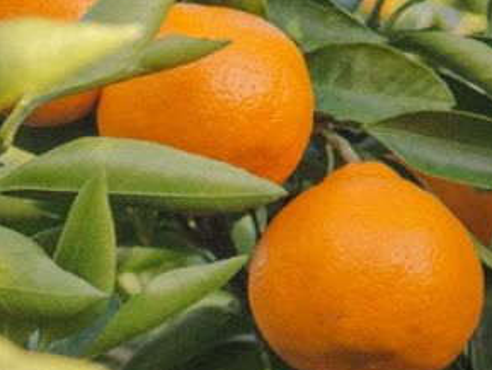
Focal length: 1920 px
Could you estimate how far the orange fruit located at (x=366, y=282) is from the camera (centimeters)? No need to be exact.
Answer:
Roughly 57 cm.
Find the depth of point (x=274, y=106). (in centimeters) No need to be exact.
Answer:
Somewhere near 57 cm.
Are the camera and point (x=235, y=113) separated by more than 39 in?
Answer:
no
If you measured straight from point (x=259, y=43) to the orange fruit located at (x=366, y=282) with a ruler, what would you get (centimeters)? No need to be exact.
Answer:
I get 8 cm.
